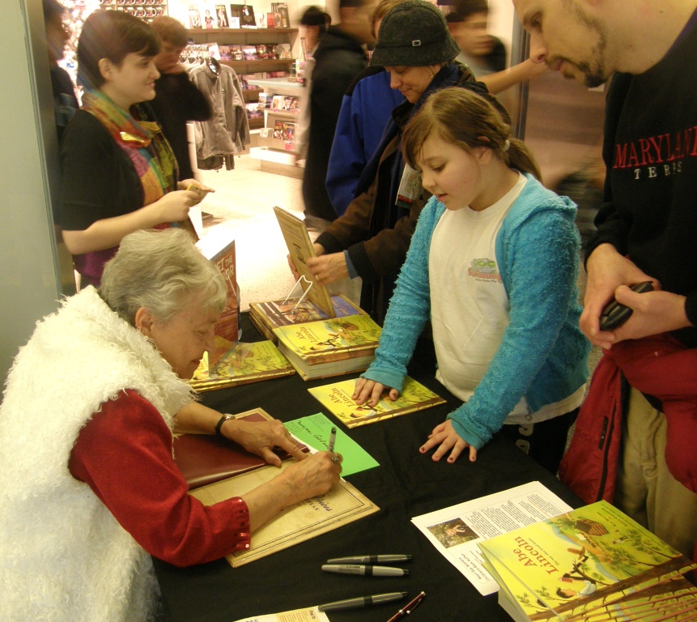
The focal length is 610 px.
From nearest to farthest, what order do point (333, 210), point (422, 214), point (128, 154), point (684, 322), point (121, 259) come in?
point (684, 322) → point (121, 259) → point (422, 214) → point (128, 154) → point (333, 210)

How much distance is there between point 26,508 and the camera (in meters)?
1.08

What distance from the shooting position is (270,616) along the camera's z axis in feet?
2.98

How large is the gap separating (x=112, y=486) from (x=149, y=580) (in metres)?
0.30

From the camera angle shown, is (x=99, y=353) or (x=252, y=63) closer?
(x=99, y=353)

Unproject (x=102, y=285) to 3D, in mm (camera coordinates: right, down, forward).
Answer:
(-493, -51, 1217)

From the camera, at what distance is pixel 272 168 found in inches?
137

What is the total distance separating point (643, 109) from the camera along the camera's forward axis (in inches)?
45.1

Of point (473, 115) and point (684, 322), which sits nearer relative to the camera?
point (684, 322)

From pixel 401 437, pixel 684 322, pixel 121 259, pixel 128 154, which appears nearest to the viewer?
pixel 684 322

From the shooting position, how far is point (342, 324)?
6.15ft

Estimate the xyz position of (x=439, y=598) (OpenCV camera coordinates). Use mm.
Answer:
(143, 451, 952)

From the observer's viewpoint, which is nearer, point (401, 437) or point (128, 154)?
point (401, 437)

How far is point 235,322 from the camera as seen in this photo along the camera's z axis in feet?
6.03

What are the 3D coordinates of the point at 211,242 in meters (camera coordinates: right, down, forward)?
(-0.42, -0.21, 1.85)

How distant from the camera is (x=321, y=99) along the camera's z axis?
8.98 ft

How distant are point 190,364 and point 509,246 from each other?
0.76 m

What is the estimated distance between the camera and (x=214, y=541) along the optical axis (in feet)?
3.31

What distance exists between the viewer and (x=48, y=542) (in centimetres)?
108

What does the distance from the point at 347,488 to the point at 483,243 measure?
657 millimetres

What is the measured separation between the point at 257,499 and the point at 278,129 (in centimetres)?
262

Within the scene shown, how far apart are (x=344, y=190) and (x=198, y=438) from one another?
1424mm

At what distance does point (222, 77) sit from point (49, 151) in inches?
38.8
